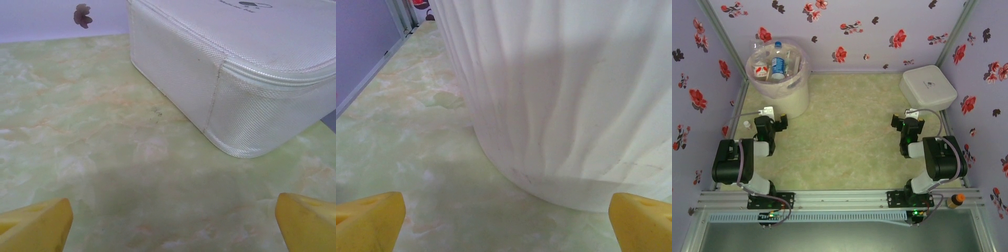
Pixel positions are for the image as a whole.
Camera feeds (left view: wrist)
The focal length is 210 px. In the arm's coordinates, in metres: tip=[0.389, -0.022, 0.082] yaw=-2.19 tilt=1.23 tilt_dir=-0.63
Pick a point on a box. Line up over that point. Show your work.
Box: pixel (247, 88)
Where the gripper would land: (169, 250)
Error right in the picture: about 0.054 m
Error up in the picture: about 0.083 m
Picture right, in the arm's axes = (cos(yaw), sin(yaw)) = (cos(-2.19), sin(-2.19)) = (-0.580, -0.814)
Picture up, in the arm's axes = (-sin(yaw), cos(yaw)) = (0.814, -0.580)
Move = error right * picture right + error up * picture up = 0.054 * (-0.580, -0.814) + 0.083 * (0.814, -0.580) = (0.036, -0.092) m
Target = tip + move = (0.389, -0.022) + (0.036, -0.092) = (0.425, -0.114) m
Distance to move = sqrt(0.036^2 + (-0.092)^2) = 0.099 m
Lined up already (within 0.02 m)? 0.099 >= 0.02, so no
